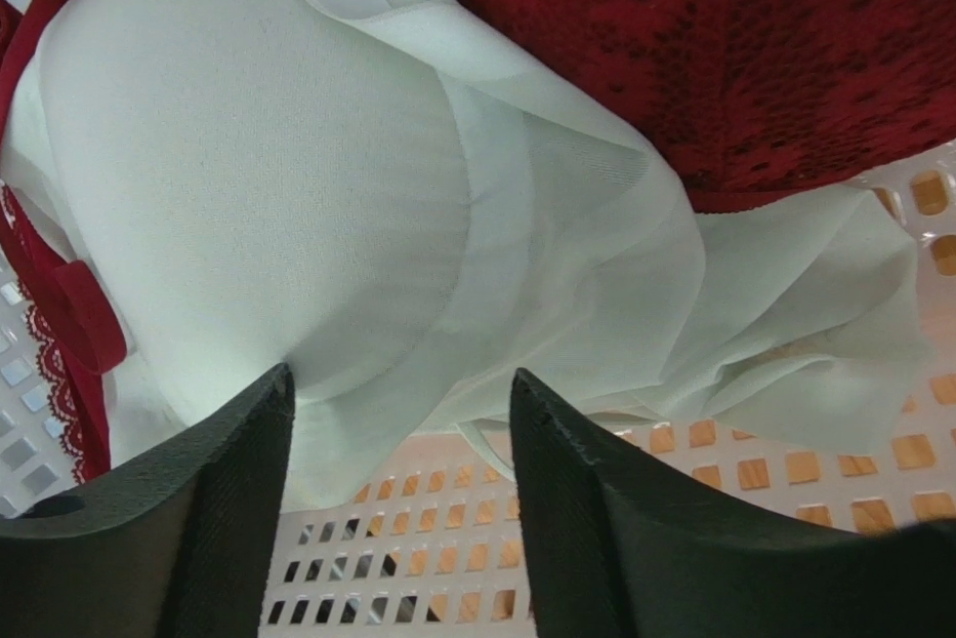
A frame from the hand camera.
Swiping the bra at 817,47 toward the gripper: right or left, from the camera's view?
left
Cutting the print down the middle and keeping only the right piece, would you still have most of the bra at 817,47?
yes
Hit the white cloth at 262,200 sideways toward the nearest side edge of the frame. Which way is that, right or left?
left
